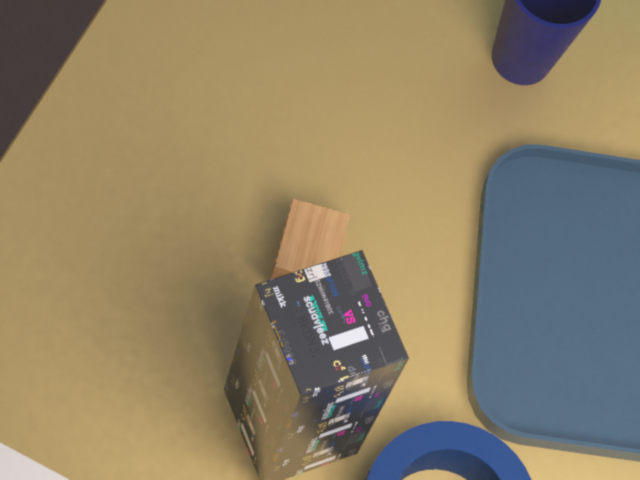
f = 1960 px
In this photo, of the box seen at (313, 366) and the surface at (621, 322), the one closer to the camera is the box seen at (313, 366).
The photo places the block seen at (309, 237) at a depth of 1.35 metres.
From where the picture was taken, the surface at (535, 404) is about 1.35 metres away.
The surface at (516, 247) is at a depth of 1.40 metres.
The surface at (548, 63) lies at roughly 1.42 metres from the camera.
